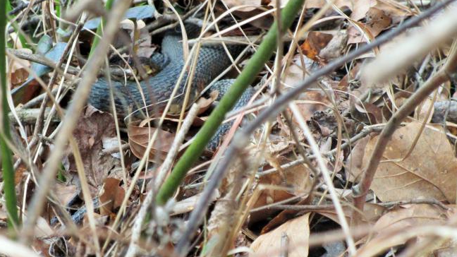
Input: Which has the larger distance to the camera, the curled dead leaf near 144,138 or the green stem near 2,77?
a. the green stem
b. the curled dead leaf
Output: b
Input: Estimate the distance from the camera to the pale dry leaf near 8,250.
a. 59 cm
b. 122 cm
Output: a
